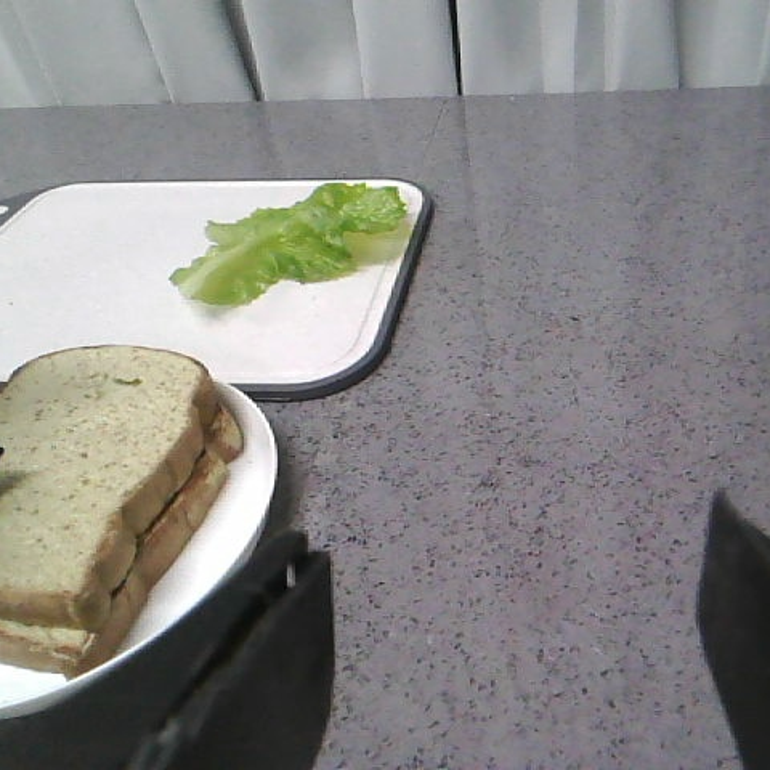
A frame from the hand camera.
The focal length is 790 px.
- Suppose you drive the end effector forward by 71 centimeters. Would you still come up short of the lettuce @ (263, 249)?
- no
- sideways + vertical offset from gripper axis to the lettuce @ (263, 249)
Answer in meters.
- You'd move 0.151 meters left and 0.034 meters down.
